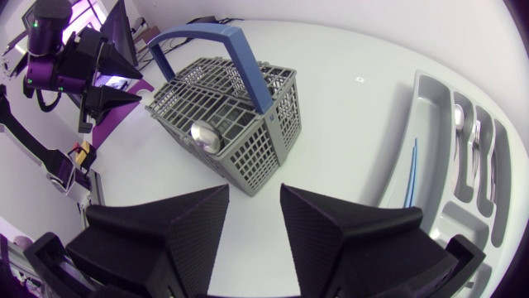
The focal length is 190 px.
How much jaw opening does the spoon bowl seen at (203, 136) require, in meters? 0.021
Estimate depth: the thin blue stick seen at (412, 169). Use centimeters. 20.8
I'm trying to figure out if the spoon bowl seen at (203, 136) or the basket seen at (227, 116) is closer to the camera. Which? spoon bowl
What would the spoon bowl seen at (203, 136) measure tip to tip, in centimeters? 3.7
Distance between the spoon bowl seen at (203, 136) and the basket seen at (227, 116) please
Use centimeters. 4.6
